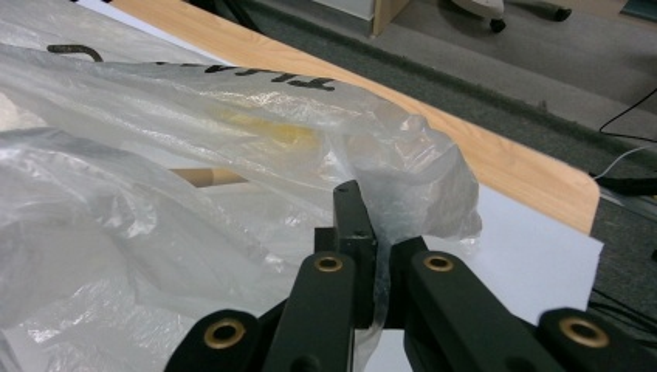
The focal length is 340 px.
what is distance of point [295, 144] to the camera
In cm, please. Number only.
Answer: 17.1
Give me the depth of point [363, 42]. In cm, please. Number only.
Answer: 148.5
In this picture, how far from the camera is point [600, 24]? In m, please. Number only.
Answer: 1.537
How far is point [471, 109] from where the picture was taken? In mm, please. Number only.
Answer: 1256
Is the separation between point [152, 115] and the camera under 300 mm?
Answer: Yes
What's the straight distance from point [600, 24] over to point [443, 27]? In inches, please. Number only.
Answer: 28.3
